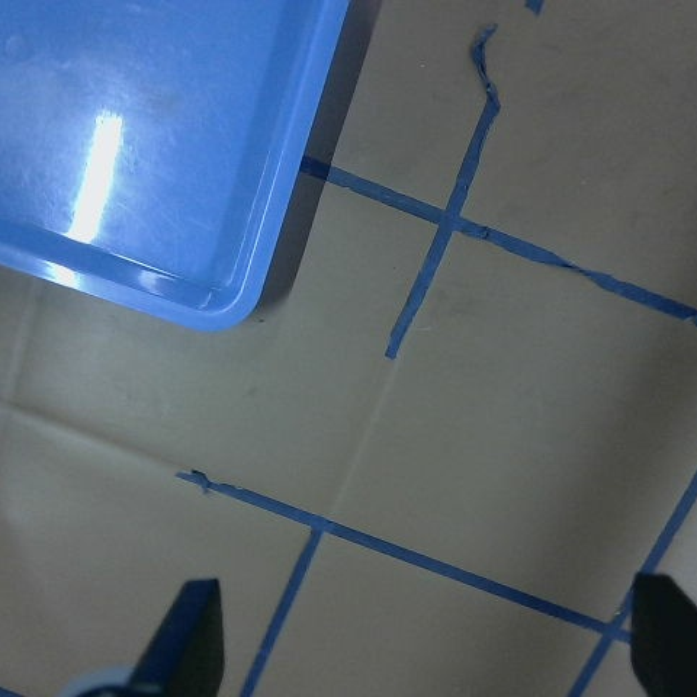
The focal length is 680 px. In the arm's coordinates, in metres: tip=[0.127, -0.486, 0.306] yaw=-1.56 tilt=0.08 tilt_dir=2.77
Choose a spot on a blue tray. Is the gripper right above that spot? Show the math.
Blue tray: at (106, 148)
Going straight down, the gripper lands at: (404, 350)
Error right in the image ≈ -0.193 m
Error up in the image ≈ 0.139 m
Image right, in the arm's axes = (cos(yaw), sin(yaw)) = (cos(-1.56), sin(-1.56)) = (0.011, -1.000)
Image up, in the arm's axes = (-sin(yaw), cos(yaw)) = (1.000, 0.011)
Move = error right × image right + error up × image up = -0.193 × (0.011, -1.000) + 0.139 × (1.000, 0.011) = (0.137, 0.195) m
Target = tip + move = (0.127, -0.486) + (0.137, 0.195) = (0.264, -0.291) m
Length of the move = √(0.137² + 0.195²) = 0.238 m
Lined up (within 0.02 m)? 0.238 ≥ 0.02, so no
